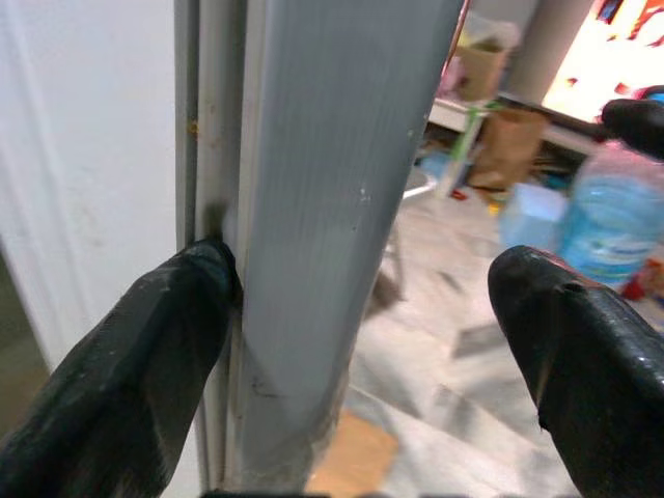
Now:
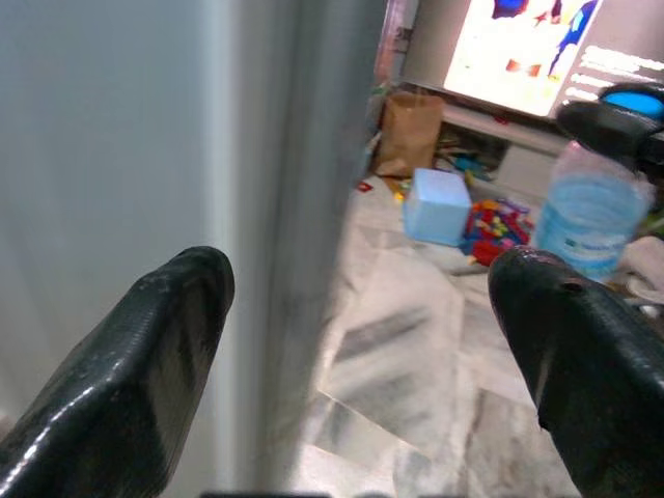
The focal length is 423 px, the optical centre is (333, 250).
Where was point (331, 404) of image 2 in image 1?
[453, 396]
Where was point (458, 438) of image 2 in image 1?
hidden
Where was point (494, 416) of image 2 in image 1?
hidden
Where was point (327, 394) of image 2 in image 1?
[448, 387]
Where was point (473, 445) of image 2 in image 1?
hidden
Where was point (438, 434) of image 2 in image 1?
hidden
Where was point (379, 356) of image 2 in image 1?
[493, 358]
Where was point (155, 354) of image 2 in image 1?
on the gripper
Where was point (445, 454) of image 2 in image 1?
hidden
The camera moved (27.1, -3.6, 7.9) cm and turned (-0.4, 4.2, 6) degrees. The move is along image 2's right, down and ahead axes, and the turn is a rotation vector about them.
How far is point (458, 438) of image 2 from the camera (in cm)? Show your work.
Match in image 1: hidden, so can't triangulate
Depth by eye ≈ 100.1 cm
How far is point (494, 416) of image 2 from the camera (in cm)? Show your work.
Match in image 1: hidden, so can't triangulate
Depth by eye ≈ 106.6 cm
